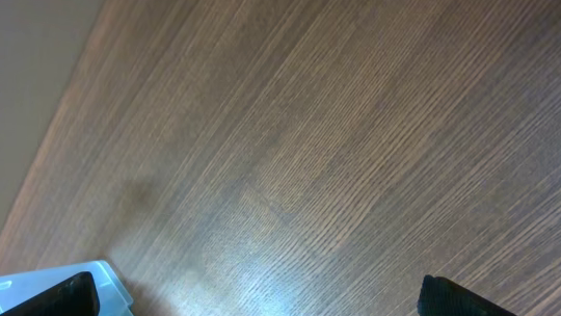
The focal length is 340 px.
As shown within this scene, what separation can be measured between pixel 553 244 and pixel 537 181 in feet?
0.141

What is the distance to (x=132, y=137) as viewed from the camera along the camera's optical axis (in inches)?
14.93

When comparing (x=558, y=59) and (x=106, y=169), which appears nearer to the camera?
(x=558, y=59)

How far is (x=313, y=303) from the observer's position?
0.291m

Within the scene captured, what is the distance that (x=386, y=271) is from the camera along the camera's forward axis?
26.9 cm

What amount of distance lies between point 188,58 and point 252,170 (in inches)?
5.49

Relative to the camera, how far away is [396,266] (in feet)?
0.873

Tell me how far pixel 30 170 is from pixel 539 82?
574 mm

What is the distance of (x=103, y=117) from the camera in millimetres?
399

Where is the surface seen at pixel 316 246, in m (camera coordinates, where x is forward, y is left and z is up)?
(0.292, -0.031, -0.077)

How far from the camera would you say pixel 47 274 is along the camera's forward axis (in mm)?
324

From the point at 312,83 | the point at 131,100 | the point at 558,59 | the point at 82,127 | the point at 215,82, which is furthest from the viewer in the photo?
the point at 82,127

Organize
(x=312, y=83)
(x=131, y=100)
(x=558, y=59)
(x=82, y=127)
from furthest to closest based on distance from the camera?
(x=82, y=127) → (x=131, y=100) → (x=312, y=83) → (x=558, y=59)

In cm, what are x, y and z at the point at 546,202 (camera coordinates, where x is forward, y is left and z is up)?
(23.1, -17.9, -3.0)

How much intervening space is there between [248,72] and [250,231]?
151 mm

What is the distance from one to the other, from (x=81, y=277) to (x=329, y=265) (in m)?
0.231

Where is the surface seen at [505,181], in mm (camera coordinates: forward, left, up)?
(240, -157, -16)

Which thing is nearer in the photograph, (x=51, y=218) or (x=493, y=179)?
(x=493, y=179)

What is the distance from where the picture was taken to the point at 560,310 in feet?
0.742

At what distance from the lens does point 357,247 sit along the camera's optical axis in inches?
10.95

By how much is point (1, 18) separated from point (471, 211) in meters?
0.491

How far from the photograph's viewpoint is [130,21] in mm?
385

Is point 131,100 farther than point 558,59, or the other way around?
point 131,100
